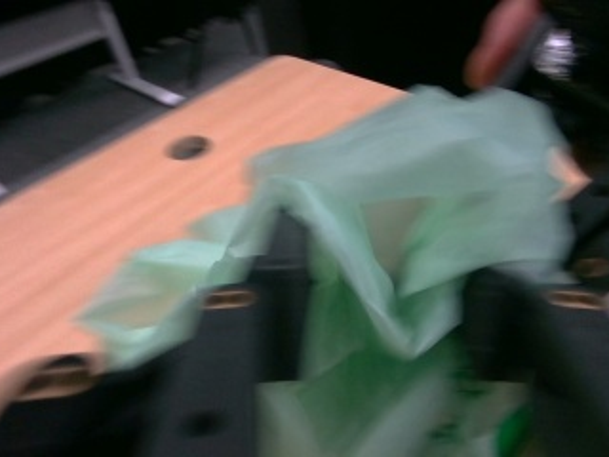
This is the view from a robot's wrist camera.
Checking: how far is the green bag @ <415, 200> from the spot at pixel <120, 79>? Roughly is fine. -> 219 cm
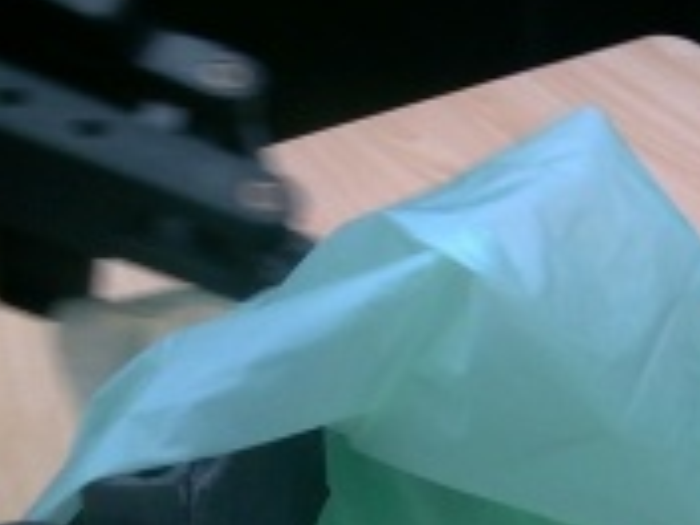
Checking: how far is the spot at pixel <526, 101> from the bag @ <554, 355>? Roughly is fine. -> 49 cm
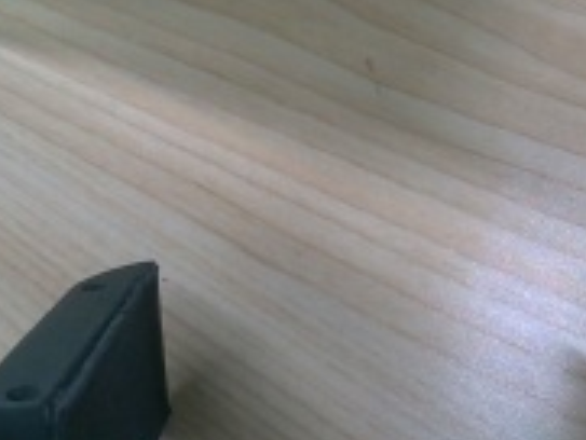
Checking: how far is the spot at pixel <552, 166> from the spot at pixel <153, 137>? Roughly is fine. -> 7 cm
